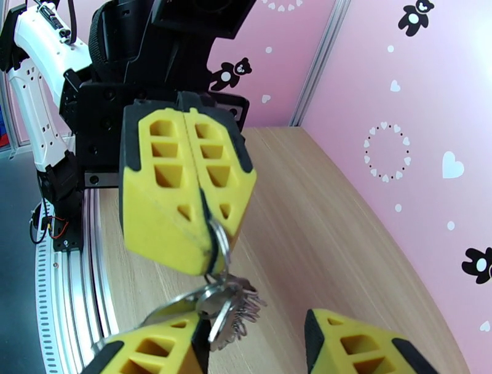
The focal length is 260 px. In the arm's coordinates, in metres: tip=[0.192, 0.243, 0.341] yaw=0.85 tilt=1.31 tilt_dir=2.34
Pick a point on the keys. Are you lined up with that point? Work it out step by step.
Keys: pixel (230, 307)
Spot straight below the gripper: below the image
Offset right in the image ~ -0.013 m
Offset up in the image ~ 0.003 m
Image right, in the arm's axes = (cos(yaw), sin(yaw)) = (cos(0.85), sin(0.85)) = (0.660, 0.751)
Image up, in the arm's axes = (-sin(yaw), cos(yaw)) = (-0.751, 0.660)
Move = offset right * image right + offset up * image up = -0.013 * (0.660, 0.751) + 0.003 * (-0.751, 0.660) = (-0.011, -0.008) m
Target = tip + move = (0.192, 0.243) + (-0.011, -0.008) = (0.181, 0.235) m
Length of the move = sqrt((-0.011)**2 + (-0.008)**2) = 0.014 m
Lined up (within 0.02 m)? 0.014 < 0.02, so yes
